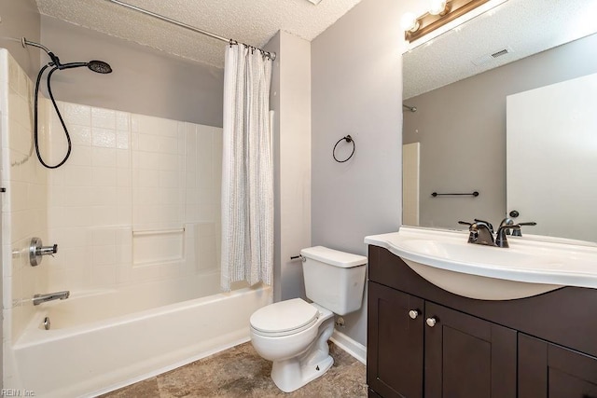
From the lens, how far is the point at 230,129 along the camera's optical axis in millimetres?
1729

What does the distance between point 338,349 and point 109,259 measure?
1887 millimetres

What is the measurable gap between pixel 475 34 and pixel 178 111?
231cm

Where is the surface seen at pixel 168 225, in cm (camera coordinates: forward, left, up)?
(226, 117, -24)

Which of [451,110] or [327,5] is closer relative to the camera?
[451,110]

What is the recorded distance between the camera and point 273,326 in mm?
1296

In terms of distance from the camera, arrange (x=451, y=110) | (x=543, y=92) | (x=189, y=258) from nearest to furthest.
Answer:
(x=543, y=92)
(x=451, y=110)
(x=189, y=258)

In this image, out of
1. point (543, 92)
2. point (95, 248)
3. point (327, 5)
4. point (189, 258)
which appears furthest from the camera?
point (189, 258)

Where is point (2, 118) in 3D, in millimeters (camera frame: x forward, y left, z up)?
(1182, 1397, 378)

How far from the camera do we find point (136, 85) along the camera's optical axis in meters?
2.18

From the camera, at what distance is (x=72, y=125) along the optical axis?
1878mm

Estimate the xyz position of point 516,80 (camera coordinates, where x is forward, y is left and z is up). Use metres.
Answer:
(1.08, -0.94, 0.51)

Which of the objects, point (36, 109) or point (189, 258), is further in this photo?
point (189, 258)

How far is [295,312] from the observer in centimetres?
144

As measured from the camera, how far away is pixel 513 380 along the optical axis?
0.76m

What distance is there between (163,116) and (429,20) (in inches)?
85.3

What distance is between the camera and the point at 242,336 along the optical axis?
1.81m

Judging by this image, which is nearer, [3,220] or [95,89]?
[3,220]

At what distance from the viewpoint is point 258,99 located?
1.87 m

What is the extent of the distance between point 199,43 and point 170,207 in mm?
1443

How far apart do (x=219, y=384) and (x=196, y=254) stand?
120cm

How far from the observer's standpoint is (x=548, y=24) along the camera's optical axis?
101 cm

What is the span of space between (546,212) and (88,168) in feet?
9.15
